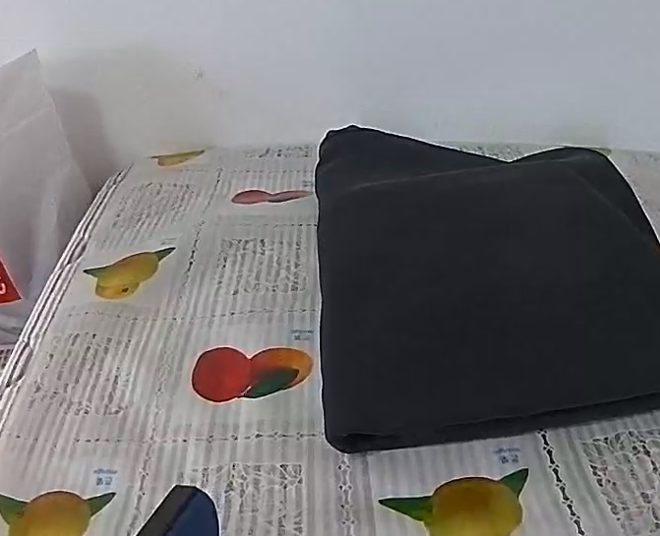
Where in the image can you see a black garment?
[508, 290]

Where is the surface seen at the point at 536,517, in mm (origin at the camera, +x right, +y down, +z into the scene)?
(107, 133, 290)

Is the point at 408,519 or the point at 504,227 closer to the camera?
the point at 408,519

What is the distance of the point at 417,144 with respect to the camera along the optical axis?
0.57 m

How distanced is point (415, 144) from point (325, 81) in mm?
172

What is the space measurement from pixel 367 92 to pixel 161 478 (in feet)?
1.65

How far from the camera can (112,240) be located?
22.25 inches

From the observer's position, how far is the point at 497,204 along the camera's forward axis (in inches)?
16.04

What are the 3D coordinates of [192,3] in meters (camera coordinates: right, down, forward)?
(-0.166, -0.297, 0.632)

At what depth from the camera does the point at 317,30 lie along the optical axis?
651 mm

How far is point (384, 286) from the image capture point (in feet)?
1.22

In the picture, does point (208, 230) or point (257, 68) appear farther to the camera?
point (257, 68)

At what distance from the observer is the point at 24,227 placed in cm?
67.1

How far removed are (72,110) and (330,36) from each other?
0.33 m

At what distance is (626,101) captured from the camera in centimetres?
67.5

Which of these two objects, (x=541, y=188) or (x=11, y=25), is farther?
(x=11, y=25)

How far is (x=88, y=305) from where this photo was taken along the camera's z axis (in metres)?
0.48

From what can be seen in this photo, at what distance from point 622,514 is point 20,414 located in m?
0.39
